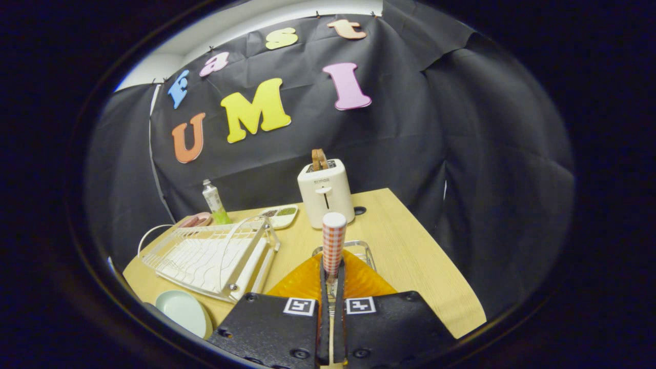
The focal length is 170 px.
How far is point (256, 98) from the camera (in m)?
0.62
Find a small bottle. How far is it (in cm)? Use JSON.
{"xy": [214, 202], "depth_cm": 48.8}
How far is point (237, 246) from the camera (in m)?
0.38
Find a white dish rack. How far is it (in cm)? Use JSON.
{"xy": [216, 257], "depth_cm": 32.5}
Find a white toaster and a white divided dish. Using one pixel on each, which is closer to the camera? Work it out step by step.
White toaster: pixel (325, 191), depth ≈ 39.2 cm
White divided dish: pixel (281, 214), depth ≈ 55.7 cm
Comparison: 39.2 < 55.7
Answer: white toaster
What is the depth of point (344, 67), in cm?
58.2
